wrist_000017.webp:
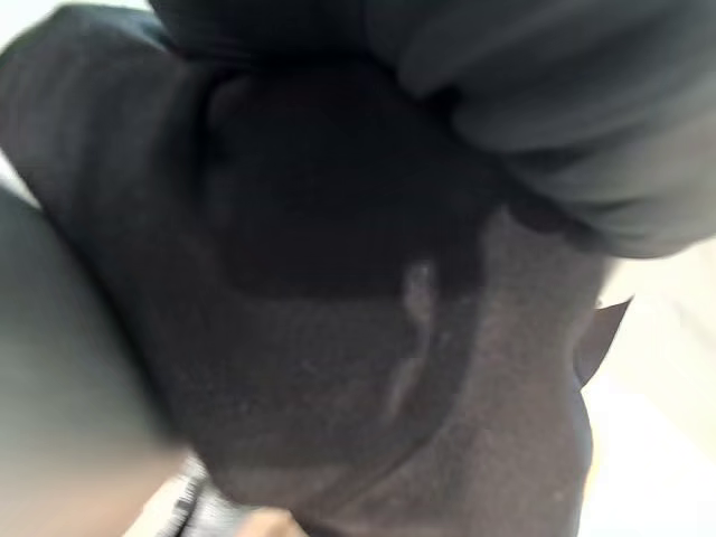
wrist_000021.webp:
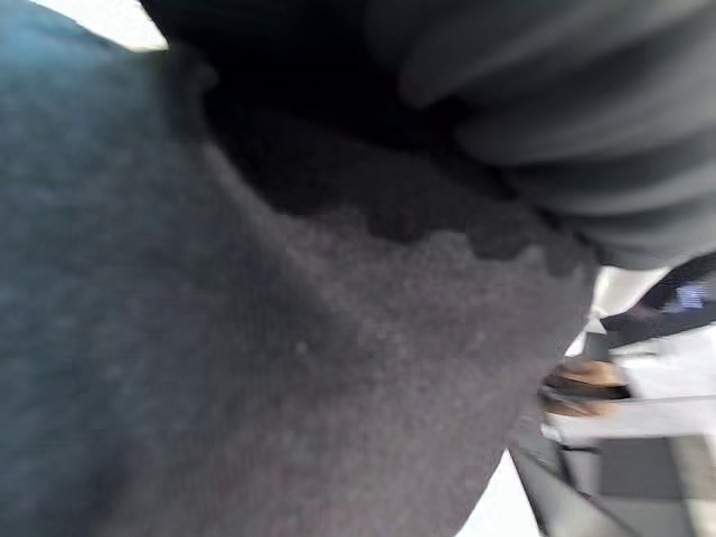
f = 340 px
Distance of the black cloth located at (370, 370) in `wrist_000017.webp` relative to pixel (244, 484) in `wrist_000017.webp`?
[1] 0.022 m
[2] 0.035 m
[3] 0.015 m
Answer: 2
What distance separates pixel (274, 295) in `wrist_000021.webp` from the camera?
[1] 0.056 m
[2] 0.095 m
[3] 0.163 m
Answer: 2
